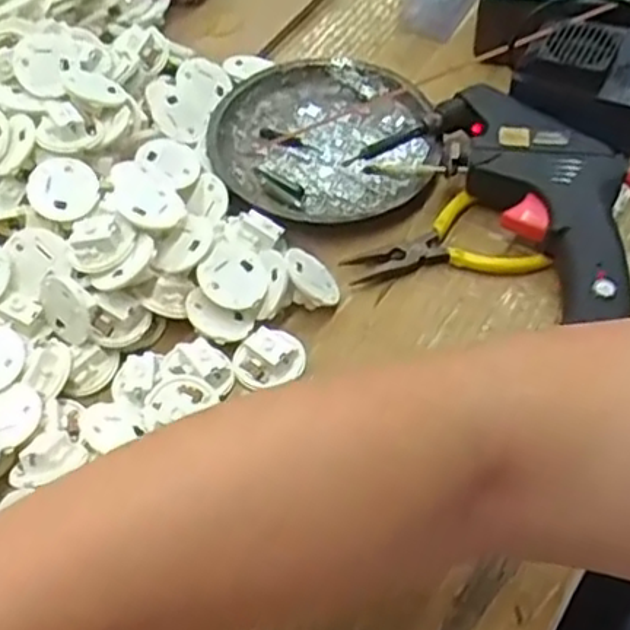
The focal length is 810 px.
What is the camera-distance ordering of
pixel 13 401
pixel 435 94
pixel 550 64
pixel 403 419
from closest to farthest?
pixel 403 419 < pixel 13 401 < pixel 550 64 < pixel 435 94

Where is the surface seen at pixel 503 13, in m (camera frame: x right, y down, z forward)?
(0.122, -0.195, 0.547)

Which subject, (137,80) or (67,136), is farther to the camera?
(137,80)

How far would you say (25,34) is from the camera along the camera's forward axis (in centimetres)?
49.9

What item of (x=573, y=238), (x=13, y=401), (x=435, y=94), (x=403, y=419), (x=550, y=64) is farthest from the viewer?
(x=435, y=94)

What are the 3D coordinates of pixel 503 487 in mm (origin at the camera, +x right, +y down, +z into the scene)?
(61, 56, 262)

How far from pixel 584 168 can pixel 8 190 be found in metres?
0.330

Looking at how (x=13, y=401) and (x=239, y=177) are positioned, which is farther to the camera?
(x=239, y=177)

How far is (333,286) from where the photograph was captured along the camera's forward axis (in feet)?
1.528

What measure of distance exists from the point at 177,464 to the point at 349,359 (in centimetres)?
18.5

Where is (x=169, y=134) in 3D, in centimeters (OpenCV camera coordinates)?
(-9.1, -11.3, 51.3)

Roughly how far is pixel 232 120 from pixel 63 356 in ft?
0.667

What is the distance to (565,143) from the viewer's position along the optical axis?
487 mm

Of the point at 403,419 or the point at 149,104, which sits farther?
the point at 149,104

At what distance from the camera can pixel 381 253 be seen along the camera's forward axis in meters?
0.478

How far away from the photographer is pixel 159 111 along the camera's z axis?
51.5 centimetres

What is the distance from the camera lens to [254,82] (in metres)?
0.557

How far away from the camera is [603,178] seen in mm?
471

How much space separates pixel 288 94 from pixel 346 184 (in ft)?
0.302

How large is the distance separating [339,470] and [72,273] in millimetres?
233

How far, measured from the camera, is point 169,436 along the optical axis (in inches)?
10.97

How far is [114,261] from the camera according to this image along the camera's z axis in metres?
0.432

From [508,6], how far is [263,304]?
0.268 m
